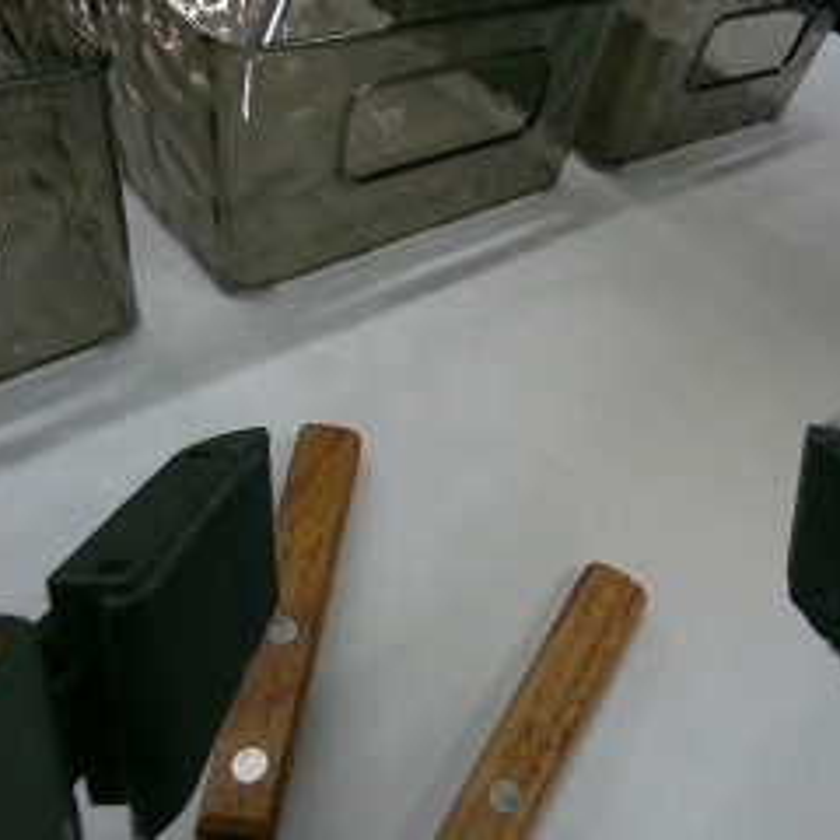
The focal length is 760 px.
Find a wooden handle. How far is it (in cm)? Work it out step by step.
Position in the image: (495, 810)
Endpoints: (514, 697), (576, 729)
Size in the image = √((576 − 514)² + (729 − 697)²) = 70 px
True size ≈ 1.4 cm
Distance from the camera = focal length × true size ÷ size in the image = 760 × 1.4 ÷ 70 = 15.2 cm
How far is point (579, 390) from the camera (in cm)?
23.5
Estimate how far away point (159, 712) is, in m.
0.068
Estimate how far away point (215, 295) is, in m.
0.230
